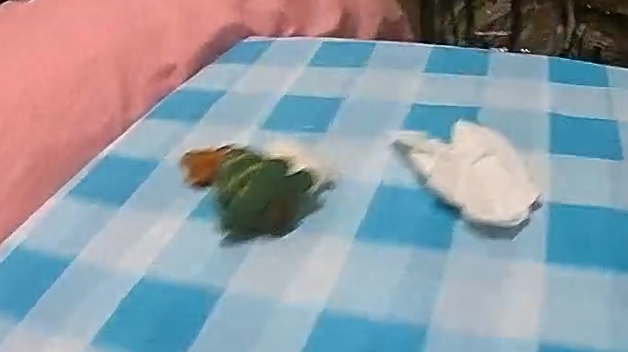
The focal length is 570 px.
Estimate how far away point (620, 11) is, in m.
1.249
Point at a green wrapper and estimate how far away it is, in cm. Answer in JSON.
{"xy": [259, 194], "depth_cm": 33.3}
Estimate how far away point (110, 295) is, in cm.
30.8
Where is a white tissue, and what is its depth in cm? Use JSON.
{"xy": [482, 172], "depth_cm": 34.3}
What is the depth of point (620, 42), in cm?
120.4
